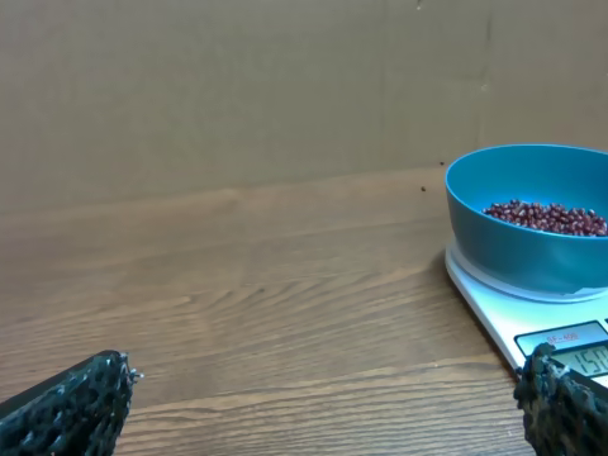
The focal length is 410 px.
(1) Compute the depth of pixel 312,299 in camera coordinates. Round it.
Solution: Looks like 0.38 m.
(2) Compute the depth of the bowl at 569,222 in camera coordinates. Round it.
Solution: Looks like 0.35 m.
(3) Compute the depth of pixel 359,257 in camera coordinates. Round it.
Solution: Looks like 0.43 m.
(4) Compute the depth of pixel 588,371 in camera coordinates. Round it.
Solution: Looks like 0.26 m.
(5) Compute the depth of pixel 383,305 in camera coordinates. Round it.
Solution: Looks like 0.36 m.
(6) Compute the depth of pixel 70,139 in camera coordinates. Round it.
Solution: Looks like 0.57 m.
